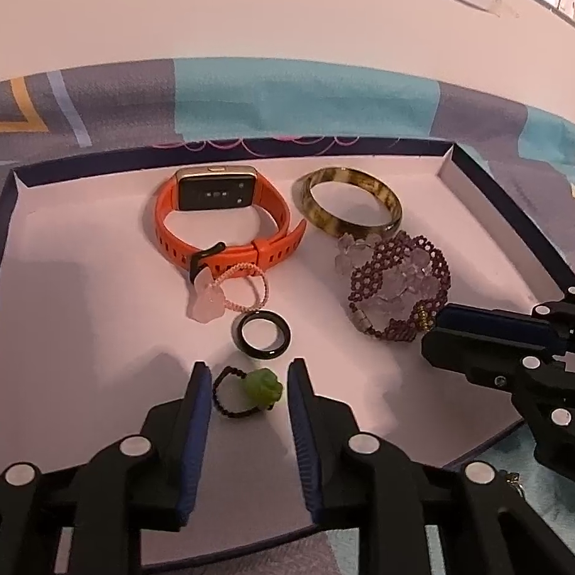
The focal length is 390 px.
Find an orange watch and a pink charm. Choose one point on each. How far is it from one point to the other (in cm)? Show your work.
Orange watch: at (200, 187), depth ≈ 19.3 cm
Pink charm: at (207, 306), depth ≈ 15.8 cm
Difference across the image ≈ 5.8 cm
Depth difference = 19.3 − 15.8 = 3.5 cm
Straight-line distance = √(difference across the image² + depth difference²) = √(5.8² + 3.5²) = 6.8 cm
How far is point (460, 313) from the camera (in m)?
0.139
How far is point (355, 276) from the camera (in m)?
0.172
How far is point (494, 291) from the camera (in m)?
0.194
